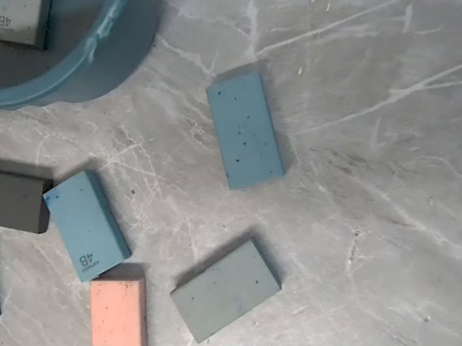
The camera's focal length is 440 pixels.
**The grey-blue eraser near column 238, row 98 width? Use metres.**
0.024 metres

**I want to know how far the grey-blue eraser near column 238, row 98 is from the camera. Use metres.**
0.195 metres

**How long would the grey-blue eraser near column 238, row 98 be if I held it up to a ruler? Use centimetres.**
4.4 centimetres

